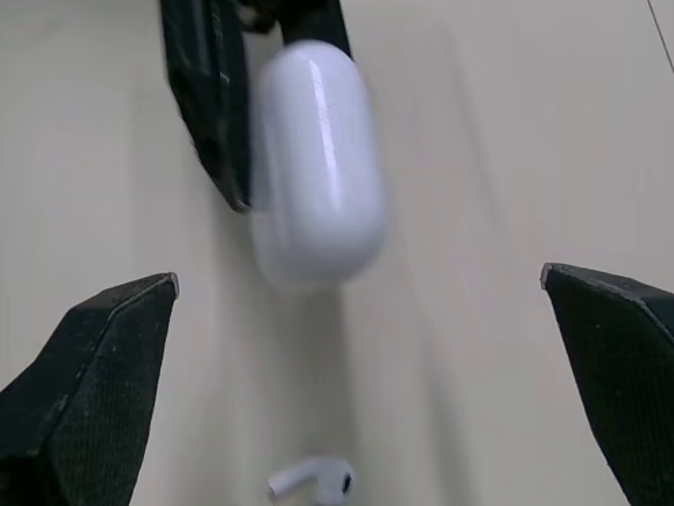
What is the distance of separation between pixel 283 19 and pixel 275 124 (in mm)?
70

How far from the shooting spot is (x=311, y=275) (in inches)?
4.15

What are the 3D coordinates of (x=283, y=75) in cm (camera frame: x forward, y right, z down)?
(11.2, -1.2, -3.8)

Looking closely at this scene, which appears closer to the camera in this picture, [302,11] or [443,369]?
[302,11]

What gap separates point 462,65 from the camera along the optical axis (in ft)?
0.92

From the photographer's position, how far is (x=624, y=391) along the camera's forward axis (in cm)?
7.9

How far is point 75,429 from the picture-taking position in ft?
0.20

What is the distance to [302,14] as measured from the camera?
15.5 cm

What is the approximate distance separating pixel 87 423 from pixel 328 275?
52mm

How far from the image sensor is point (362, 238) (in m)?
0.10

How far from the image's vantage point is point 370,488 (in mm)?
199

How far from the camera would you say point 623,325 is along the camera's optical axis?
0.260ft

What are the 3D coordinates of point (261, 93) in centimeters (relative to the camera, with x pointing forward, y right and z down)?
(12.0, -1.7, -3.7)

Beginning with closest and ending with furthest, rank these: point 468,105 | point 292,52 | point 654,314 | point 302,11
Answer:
point 654,314
point 292,52
point 302,11
point 468,105

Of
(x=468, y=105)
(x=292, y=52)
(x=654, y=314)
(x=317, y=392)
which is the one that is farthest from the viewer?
(x=468, y=105)

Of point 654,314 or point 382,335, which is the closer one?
point 654,314

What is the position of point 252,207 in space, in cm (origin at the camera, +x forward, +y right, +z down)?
(12.2, -2.0, -1.1)

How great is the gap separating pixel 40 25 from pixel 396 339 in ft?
0.68

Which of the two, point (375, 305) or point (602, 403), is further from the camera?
point (375, 305)

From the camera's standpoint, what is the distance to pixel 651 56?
323 millimetres

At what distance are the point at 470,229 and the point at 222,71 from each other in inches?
6.15

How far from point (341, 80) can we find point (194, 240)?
121 millimetres

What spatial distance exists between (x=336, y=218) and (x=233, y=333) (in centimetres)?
11.8
